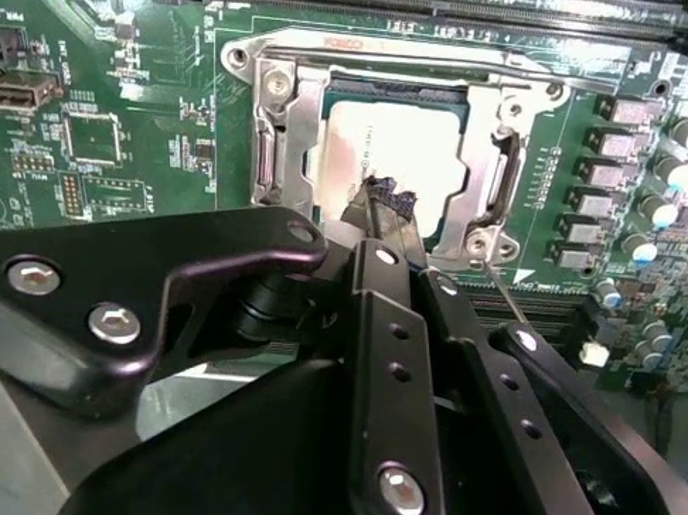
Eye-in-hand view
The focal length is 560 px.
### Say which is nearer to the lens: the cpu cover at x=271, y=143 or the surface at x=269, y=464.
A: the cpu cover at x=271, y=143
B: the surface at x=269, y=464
B: the surface at x=269, y=464

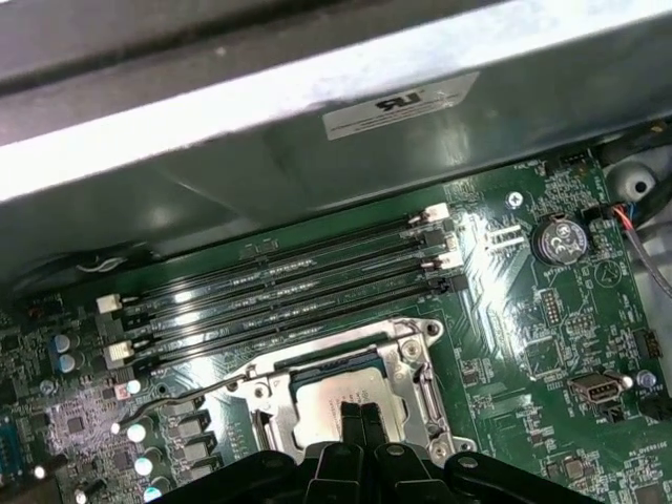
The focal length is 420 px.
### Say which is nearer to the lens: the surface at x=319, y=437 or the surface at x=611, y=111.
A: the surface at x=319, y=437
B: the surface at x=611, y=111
B: the surface at x=611, y=111

